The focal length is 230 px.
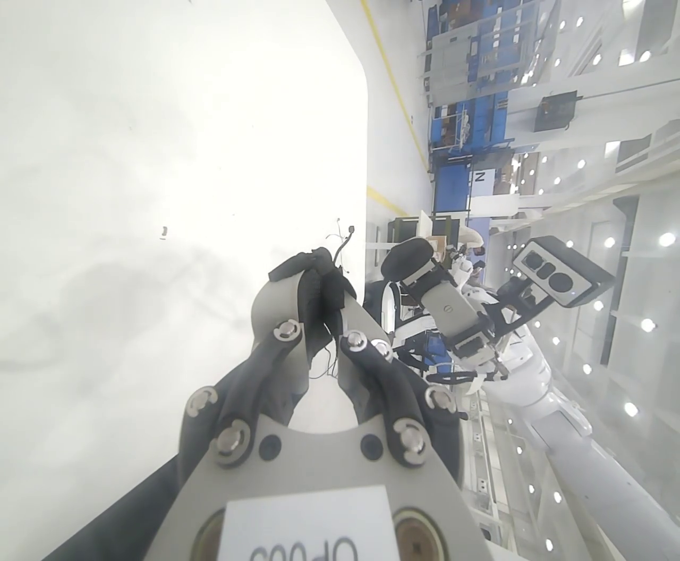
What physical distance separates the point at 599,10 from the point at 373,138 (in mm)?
5153

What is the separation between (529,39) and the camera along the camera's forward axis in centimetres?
383.7

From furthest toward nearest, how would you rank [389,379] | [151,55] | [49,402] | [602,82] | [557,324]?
[557,324] → [602,82] → [151,55] → [49,402] → [389,379]

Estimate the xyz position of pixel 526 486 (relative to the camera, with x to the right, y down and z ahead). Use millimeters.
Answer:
(3388, 3528, 4016)

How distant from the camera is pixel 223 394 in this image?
0.076 metres

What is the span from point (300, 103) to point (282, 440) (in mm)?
429

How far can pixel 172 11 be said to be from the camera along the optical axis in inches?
7.75

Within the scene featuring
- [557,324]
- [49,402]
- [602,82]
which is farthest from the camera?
[557,324]

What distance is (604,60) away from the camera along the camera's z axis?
4.037 meters

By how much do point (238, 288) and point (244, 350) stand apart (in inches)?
3.18

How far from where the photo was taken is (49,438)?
6.05 inches

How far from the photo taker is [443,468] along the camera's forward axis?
5.4 cm

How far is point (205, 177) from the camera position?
9.28 inches

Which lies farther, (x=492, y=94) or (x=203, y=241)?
(x=492, y=94)

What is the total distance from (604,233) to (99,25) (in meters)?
7.115

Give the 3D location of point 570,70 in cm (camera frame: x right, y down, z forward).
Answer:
(438.2, -374.7, 425.2)

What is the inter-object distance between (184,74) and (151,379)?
27.0 cm

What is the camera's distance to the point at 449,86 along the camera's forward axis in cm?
427.7

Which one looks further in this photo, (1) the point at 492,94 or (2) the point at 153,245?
(1) the point at 492,94

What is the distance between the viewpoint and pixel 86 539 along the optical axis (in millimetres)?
174

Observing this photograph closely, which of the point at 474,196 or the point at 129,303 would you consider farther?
the point at 474,196

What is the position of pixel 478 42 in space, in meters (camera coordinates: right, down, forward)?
(2.516, -3.920, 3.922)

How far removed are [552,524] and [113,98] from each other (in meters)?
6.450
